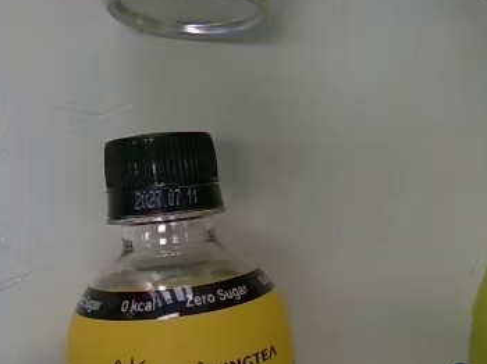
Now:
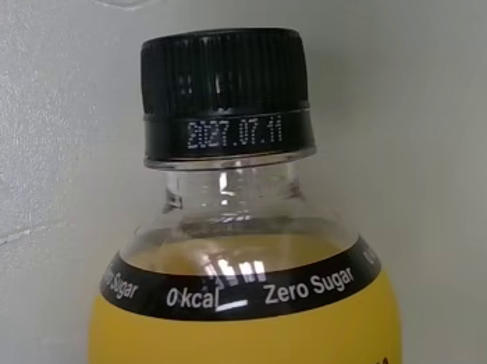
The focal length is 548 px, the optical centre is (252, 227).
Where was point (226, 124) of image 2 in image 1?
[159, 193]
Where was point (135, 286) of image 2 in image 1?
[100, 302]
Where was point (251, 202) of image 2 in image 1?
[180, 244]
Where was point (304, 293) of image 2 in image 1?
[212, 300]
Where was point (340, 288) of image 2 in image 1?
[237, 297]
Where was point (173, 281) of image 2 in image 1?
[125, 296]
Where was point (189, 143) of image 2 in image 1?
[136, 206]
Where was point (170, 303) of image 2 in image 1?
[123, 310]
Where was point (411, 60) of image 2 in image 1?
[305, 147]
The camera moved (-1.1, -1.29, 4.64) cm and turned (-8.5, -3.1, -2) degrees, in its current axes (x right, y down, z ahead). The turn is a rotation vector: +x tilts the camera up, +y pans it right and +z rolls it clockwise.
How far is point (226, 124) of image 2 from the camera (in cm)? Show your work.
In image 1: (159, 193)
Lens distortion: small
Corrected for the turn = (159, 193) rotated by (8.5, 3.1, 2) degrees = (190, 108)
Parallax in x = 190 - 226 = -36 px
Pixels from centre = 190 - 252 = -62 px
Depth = (focal length × move right - pixels from centre × move ahead) / parallax = (548 × (-1.1) - (-62) × 4.64) / (-36) = (-602.8 - (-287.68)) / (-36) = -315.12 / (-36) = 8.8 cm
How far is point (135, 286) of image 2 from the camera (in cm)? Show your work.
In image 1: (100, 302)
Lens distortion: small
Corrected for the turn = (100, 302) rotated by (8.5, 3.1, 2) degrees = (132, 215)
Parallax in y = 215 - 286 = -71 px
Pixels from centre = 215 - 227 = -12 px
Depth = (focal length × move down - pixels from centre × move ahead) / parallax = (548 × (-1.29) - (-12) × 4.64) / (-71) = (-706.92 - (-55.68)) / (-71) = -651.24 / (-71) = 9.2 cm
